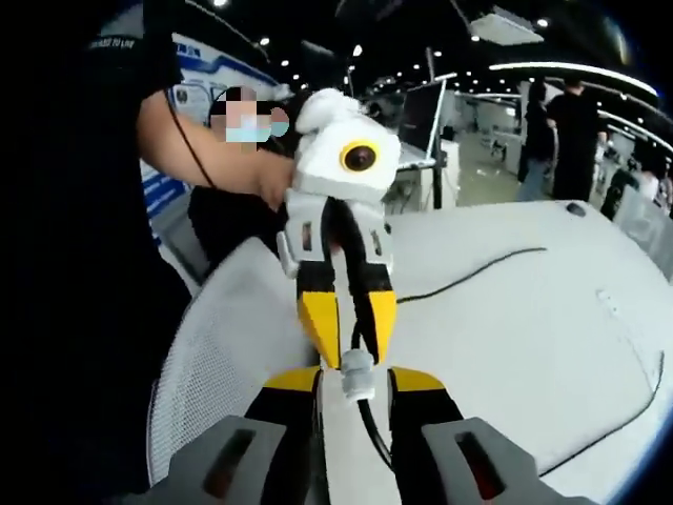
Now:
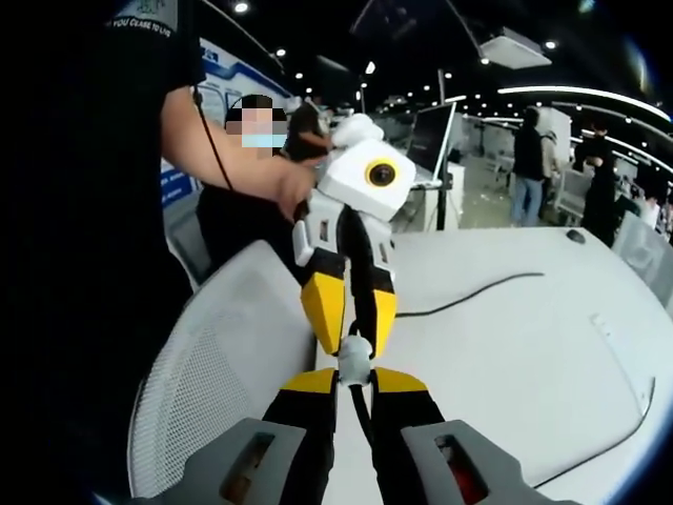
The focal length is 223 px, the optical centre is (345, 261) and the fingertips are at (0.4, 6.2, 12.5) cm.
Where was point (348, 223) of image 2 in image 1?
[335, 215]
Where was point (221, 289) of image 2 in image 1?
[218, 292]
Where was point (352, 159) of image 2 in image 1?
[325, 145]
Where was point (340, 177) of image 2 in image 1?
[314, 169]
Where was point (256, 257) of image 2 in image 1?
[249, 255]
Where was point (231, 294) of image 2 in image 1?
[227, 294]
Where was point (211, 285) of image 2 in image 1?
[208, 289]
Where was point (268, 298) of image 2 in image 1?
[265, 294]
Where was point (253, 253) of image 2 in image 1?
[246, 251]
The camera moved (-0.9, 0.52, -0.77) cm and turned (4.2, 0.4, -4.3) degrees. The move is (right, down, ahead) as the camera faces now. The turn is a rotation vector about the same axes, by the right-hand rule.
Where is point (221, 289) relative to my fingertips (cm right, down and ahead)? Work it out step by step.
Same point in image 1: (218, 292)
Lens distortion: too large to triangulate
Depth ≈ 25.4 cm
Right of the camera ≈ -16.0 cm
Down from the camera ≈ 3.6 cm
From the fingertips = (right, down, depth) - fingertips = (-16.0, 3.6, 25.4) - (0.4, 6.2, 12.5) = (-16.4, -2.6, 12.9) cm
Between the fingers? no
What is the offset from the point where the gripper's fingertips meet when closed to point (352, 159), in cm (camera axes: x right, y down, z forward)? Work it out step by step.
Same point in image 1: (325, 145)
Lens distortion: too large to triangulate
Depth ≈ 15.6 cm
Right of the camera ≈ 0.6 cm
Down from the camera ≈ -7.7 cm
From the fingertips = (right, down, depth) - fingertips = (0.6, -7.7, 15.6) - (0.4, 6.2, 12.5) = (0.2, -13.9, 3.1) cm
Between the fingers? no
